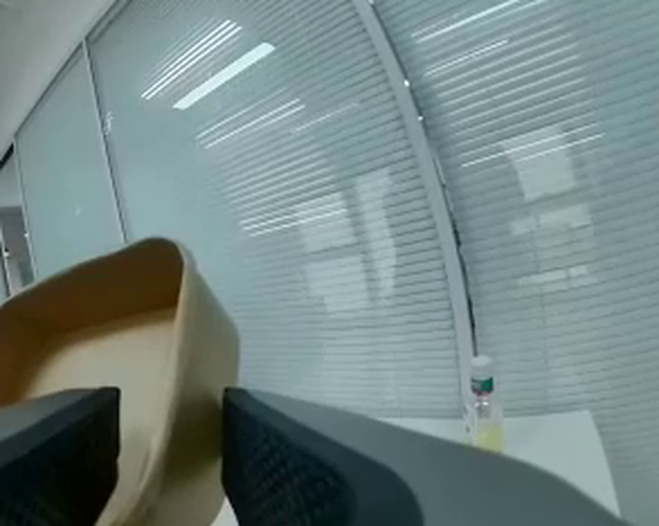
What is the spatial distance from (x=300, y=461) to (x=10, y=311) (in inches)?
6.09

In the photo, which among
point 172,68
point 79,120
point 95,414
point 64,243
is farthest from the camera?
point 64,243

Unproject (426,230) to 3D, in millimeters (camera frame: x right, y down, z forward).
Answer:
(218, -70, 809)

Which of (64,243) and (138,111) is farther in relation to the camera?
(64,243)

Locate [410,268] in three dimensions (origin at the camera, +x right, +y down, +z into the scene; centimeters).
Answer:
(18.7, 1.4, 83.7)

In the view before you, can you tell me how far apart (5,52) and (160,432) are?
288.9cm

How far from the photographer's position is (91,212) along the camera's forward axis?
1.24m

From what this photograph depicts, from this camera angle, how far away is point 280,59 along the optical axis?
83.1 centimetres

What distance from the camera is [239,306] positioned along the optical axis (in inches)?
40.61

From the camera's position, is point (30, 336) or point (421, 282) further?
point (421, 282)

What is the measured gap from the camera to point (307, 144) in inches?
33.88

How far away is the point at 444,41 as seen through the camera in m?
0.69

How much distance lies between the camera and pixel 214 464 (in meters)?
0.10

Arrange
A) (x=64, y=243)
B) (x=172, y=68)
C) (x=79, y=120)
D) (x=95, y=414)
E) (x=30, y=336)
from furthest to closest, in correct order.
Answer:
(x=64, y=243) > (x=79, y=120) > (x=172, y=68) > (x=30, y=336) > (x=95, y=414)

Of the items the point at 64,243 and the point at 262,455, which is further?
the point at 64,243

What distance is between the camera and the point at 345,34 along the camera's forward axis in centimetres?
76.6

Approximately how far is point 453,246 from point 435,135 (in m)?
0.23

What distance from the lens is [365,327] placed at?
35.49 inches

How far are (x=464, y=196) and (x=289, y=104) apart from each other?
18.87 inches

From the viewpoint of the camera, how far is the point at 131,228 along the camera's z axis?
115.9cm

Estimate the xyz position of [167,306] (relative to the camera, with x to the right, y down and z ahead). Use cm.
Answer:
(-6.6, 2.0, 13.0)

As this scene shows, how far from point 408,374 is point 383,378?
0.06 meters

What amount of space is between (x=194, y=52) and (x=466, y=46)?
779 millimetres
